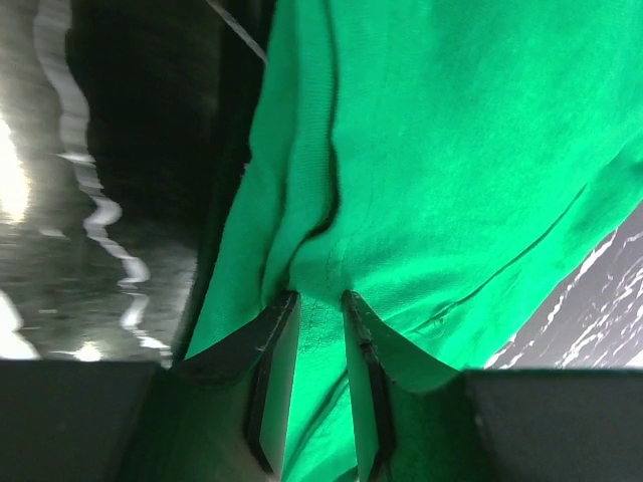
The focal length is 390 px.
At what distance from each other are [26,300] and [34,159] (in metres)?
0.045

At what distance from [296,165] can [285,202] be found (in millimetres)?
12

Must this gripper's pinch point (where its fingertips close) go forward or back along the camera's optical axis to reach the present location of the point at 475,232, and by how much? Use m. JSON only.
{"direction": "forward", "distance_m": 0.024}

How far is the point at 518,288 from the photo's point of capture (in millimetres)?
233

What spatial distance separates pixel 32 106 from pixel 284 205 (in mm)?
66

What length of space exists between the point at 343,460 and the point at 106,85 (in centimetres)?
24.5

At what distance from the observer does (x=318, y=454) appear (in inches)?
9.16

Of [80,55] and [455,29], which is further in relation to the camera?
[455,29]

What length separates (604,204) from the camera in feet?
0.694

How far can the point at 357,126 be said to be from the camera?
0.117 m

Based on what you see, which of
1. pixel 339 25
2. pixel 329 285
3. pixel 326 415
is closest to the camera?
pixel 339 25

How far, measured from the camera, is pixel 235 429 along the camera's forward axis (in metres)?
0.063

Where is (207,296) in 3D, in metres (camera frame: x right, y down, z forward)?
(-0.039, 0.018, 0.134)

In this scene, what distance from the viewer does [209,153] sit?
0.103 meters

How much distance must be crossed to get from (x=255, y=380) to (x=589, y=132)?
173 millimetres

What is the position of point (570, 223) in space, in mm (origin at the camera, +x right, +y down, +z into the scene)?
(135, -12, 213)

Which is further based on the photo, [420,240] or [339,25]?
[420,240]

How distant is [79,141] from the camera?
88 millimetres

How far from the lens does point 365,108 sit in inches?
4.54

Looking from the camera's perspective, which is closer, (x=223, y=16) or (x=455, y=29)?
(x=223, y=16)

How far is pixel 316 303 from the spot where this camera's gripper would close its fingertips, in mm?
5

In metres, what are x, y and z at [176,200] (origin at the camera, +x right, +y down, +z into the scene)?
(-0.040, -0.012, 0.108)

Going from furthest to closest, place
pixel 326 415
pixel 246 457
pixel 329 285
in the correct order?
pixel 326 415 → pixel 329 285 → pixel 246 457

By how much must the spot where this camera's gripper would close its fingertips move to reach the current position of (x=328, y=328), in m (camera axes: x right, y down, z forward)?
(0.004, 0.016, 0.017)

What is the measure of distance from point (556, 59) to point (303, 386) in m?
0.168

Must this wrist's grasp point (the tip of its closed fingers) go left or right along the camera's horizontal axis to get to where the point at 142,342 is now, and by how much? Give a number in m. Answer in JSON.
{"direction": "left", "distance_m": 0.062}

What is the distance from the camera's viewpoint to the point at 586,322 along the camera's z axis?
36.5cm
